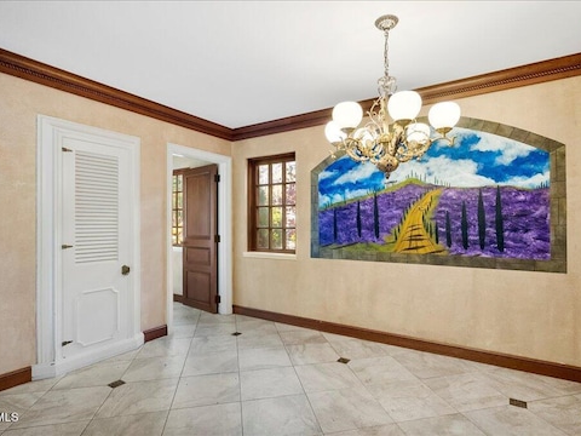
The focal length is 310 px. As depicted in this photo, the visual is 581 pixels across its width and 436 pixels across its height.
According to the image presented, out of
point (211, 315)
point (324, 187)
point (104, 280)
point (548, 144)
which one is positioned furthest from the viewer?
point (211, 315)

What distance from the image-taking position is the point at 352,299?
11.9ft

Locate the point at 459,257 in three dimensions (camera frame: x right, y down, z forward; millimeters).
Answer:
(1648, 382, 2969)

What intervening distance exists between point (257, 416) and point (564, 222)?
113 inches

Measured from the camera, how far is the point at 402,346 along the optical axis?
323 cm

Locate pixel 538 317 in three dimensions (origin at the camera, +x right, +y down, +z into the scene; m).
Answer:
(2.15, 0.87, 2.62)

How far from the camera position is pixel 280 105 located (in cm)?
361

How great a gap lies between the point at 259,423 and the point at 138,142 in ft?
9.77

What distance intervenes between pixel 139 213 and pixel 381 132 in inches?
108

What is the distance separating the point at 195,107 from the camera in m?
3.69

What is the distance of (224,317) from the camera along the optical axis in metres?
4.40

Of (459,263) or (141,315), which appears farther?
(141,315)

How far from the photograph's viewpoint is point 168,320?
3790mm

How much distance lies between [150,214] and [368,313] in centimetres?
270

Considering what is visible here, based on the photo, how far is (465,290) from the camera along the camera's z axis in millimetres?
2938

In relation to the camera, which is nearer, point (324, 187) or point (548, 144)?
point (548, 144)

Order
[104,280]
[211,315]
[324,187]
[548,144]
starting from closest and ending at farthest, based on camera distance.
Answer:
[548,144] → [104,280] → [324,187] → [211,315]

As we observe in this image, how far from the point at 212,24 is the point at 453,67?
2016mm

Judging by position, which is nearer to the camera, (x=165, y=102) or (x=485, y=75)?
(x=485, y=75)

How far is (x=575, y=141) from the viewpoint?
248cm

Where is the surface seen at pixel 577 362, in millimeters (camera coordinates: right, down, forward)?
(2355, 1182, 2454)

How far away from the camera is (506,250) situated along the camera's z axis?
2.75m

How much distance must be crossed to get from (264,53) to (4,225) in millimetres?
2473
